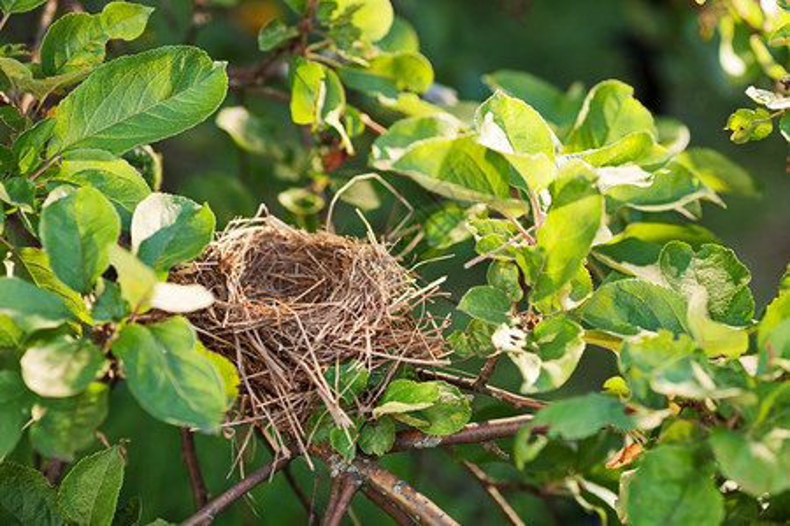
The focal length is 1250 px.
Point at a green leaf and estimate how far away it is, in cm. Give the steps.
Position in the image: (139, 100)
Endpoints: (50, 142), (223, 69)
Apparent span = √((223 - 50)² + (142 - 69)²) = 188 px
Physical span ≈ 8.0 cm
Depth = focal length × physical span / apparent span = 1250 × 8.0 / 188 = 53.2 cm
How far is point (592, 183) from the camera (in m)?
0.475
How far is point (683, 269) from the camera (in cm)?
52.8
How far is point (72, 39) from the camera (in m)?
0.551
